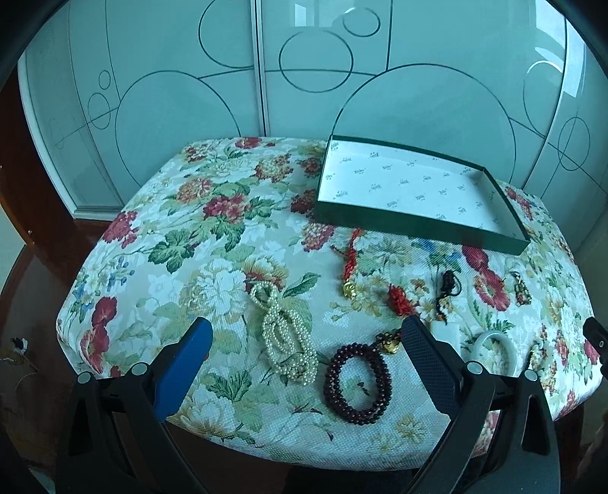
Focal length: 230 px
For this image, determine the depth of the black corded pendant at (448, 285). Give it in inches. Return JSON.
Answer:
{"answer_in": 9}
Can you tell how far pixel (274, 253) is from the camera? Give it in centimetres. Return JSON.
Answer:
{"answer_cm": 26}
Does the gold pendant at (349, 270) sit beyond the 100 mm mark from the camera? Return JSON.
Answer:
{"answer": true}
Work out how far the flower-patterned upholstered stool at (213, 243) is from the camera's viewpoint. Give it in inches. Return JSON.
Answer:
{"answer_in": 11}
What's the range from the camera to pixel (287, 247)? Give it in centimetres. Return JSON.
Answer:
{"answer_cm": 27}
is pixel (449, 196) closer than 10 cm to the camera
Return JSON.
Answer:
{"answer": false}
